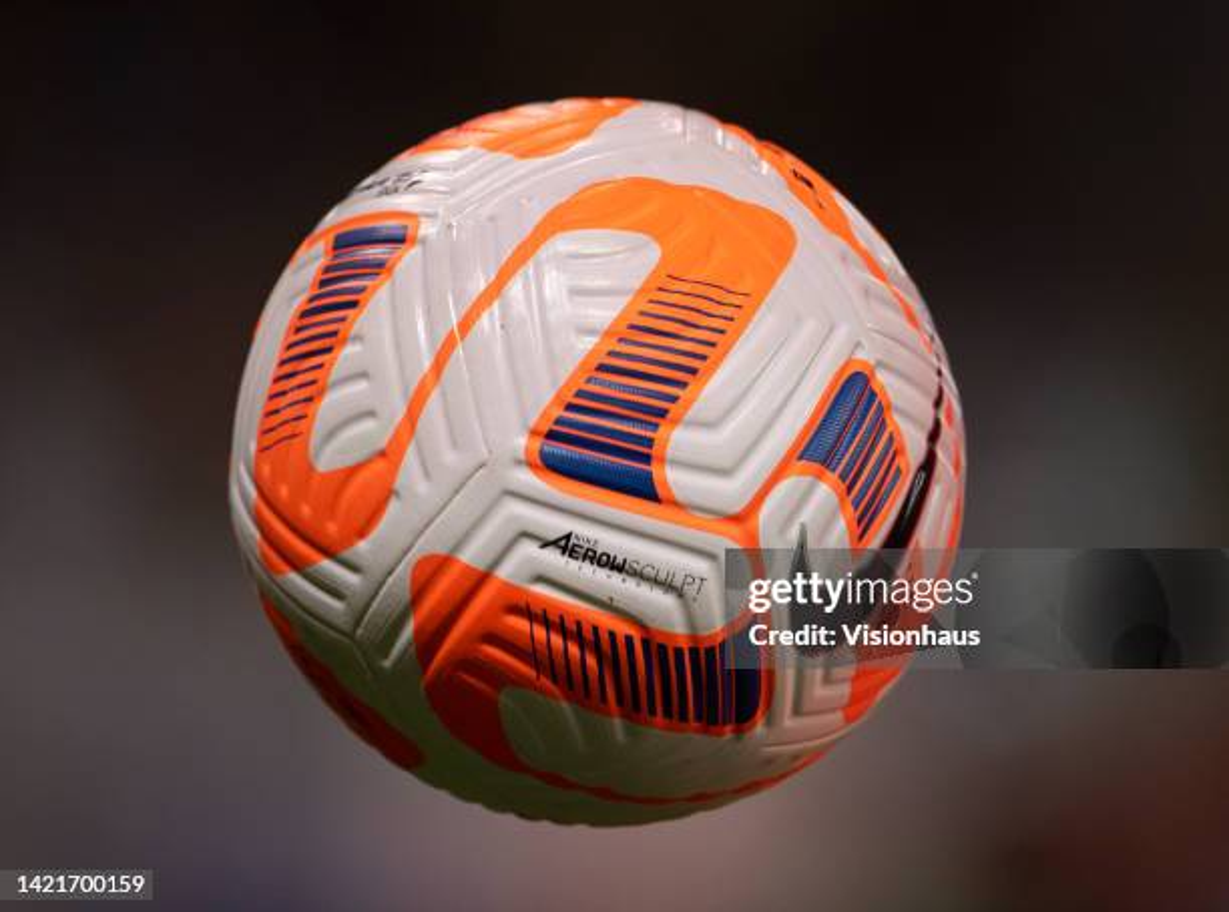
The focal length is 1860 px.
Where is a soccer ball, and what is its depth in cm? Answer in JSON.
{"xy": [585, 454], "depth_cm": 53.8}
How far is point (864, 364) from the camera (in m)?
0.57
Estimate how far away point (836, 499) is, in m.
0.56
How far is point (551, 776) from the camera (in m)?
0.59
